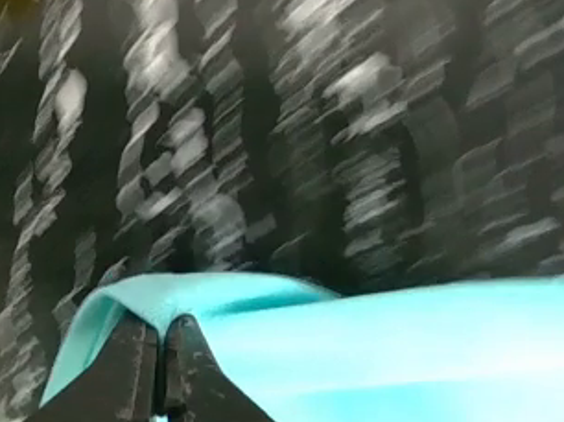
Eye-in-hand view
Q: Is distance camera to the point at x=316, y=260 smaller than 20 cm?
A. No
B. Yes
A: A
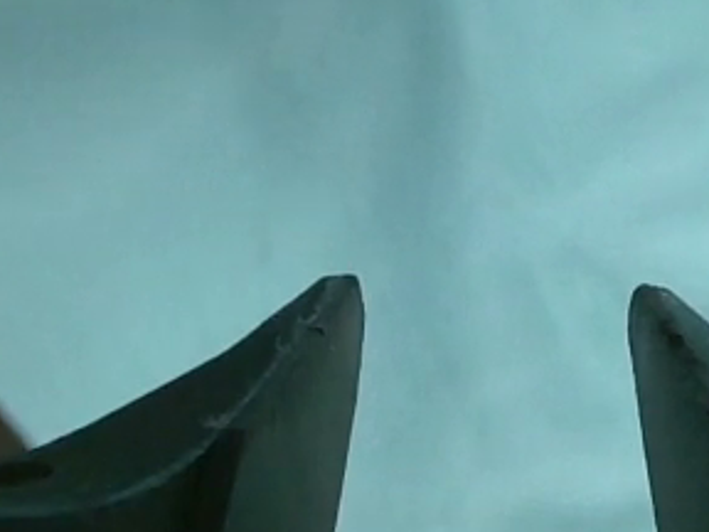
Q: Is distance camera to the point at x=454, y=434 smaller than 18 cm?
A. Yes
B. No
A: B
